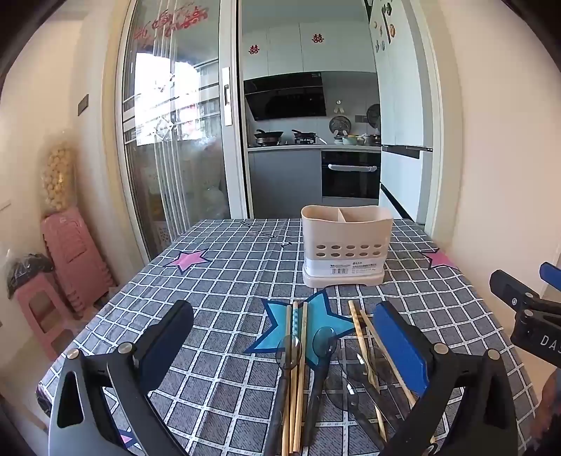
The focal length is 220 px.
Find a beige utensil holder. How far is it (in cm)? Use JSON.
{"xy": [345, 241], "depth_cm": 33.7}
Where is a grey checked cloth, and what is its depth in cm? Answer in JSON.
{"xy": [215, 396], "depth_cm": 19.3}
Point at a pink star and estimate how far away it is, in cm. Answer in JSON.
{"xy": [186, 260], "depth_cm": 50.0}
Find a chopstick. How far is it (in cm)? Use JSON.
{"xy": [351, 303], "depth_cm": 32.7}
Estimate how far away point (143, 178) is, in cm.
84.8
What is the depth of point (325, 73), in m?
1.700
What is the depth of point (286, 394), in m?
0.198
